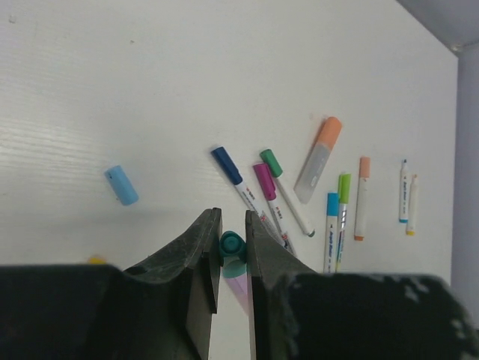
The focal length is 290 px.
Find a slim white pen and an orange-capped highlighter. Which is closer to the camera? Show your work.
Slim white pen: at (415, 185), depth ≈ 53.5 cm
Orange-capped highlighter: at (330, 131), depth ≈ 36.1 cm
Depths: 36.1 < 53.5
Closer: orange-capped highlighter
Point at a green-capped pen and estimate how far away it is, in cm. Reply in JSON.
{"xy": [345, 178], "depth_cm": 39.5}
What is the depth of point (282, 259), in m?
0.085
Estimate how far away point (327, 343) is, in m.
0.030
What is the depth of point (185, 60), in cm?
26.0
